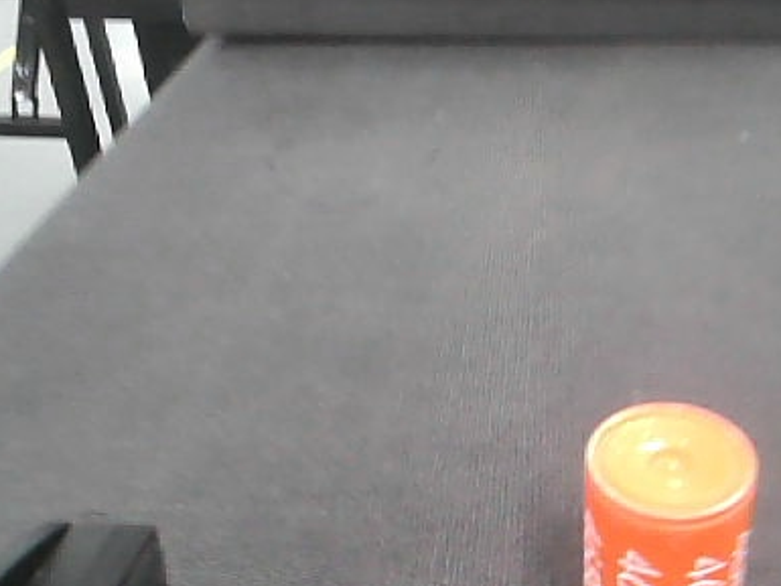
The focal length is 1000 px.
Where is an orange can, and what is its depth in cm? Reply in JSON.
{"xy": [672, 481], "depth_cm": 27.1}
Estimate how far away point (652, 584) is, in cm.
27.3
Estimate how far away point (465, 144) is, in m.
0.629
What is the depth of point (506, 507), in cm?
36.9
